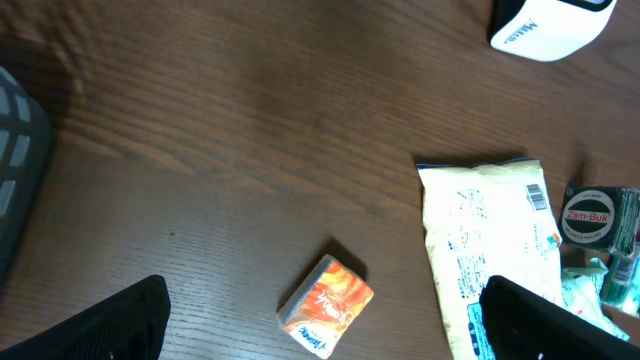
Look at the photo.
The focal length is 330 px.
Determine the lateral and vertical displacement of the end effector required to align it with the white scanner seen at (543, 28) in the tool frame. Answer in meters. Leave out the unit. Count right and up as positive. (0.207, 0.068)
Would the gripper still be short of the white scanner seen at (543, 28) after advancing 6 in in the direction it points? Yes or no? yes
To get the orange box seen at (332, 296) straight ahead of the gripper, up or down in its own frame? down
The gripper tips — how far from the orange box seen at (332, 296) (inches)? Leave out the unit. 7.6
